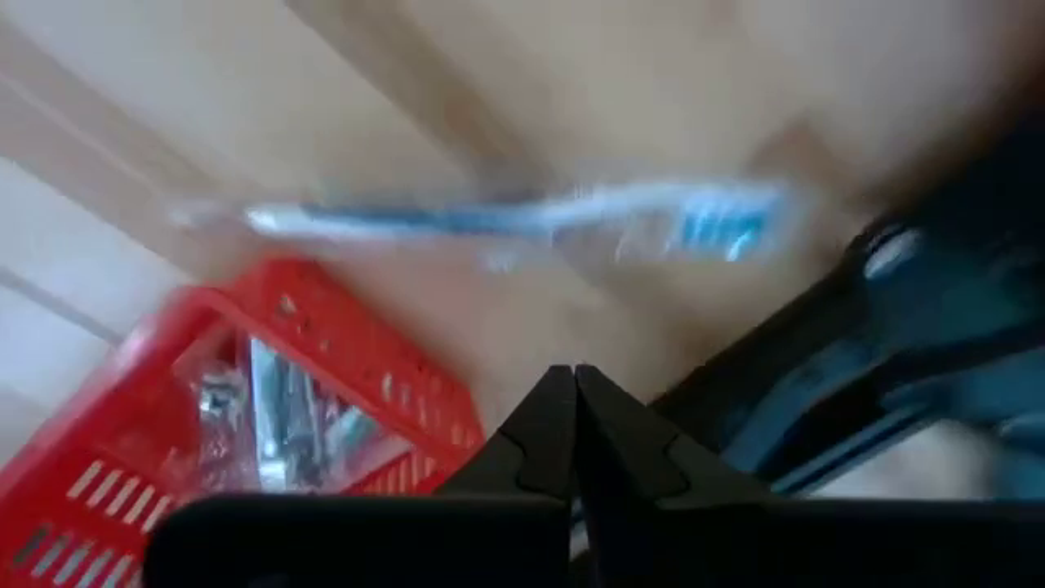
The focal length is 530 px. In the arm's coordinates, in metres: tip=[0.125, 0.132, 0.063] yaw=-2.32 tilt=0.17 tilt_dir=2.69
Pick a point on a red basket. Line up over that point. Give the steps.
Red basket: at (95, 479)
Going straight down, the gripper lands at: (544, 244)
Gap right in the image ≈ -0.158 m
Gap up in the image ≈ -0.078 m
Image right, in the arm's axes = (cos(yaw), sin(yaw)) = (cos(-2.32), sin(-2.32)) = (-0.681, -0.732)
Image up, in the arm's axes = (-sin(yaw), cos(yaw)) = (0.732, -0.681)
Move = gap right · image right + gap up · image up = -0.158 · (-0.681, -0.732) + (-0.078) · (0.732, -0.681) = (0.051, 0.169) m
New position = tip + move = (0.125, 0.132) + (0.051, 0.169) = (0.176, 0.301) m
Length of the move = √(0.051² + 0.169²) = 0.177 m
Lined up already (within 0.02 m)? 0.177 ≥ 0.02, so no
